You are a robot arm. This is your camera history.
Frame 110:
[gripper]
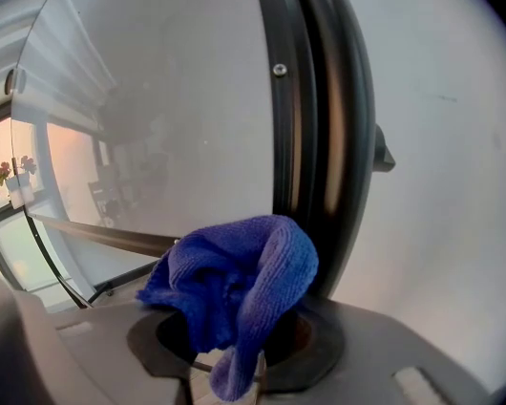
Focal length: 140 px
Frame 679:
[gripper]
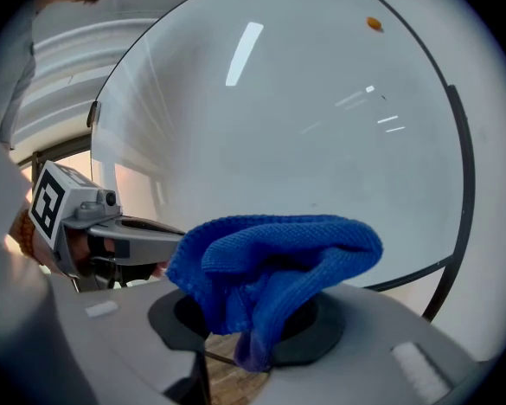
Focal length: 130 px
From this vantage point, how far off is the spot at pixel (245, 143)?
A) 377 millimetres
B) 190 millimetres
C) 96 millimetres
B

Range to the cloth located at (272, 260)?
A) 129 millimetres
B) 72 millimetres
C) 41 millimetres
B

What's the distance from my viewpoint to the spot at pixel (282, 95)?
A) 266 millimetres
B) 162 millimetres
B

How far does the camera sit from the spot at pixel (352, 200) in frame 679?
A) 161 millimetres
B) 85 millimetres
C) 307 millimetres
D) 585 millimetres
A

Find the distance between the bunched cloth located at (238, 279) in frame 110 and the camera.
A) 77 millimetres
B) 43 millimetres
A

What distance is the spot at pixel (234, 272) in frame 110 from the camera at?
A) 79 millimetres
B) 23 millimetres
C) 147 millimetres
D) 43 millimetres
A

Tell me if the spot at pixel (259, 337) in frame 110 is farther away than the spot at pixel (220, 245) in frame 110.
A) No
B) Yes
A

